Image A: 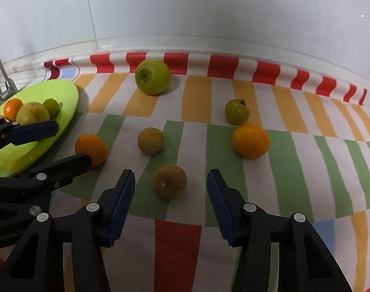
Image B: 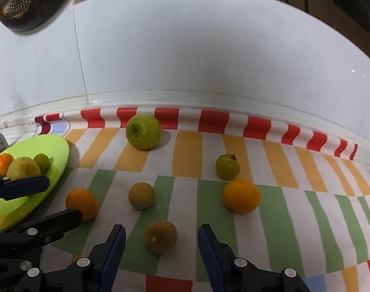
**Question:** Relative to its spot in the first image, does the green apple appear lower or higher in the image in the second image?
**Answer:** lower

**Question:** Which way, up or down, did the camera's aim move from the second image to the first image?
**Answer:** down

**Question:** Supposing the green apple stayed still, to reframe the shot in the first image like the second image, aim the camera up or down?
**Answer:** up

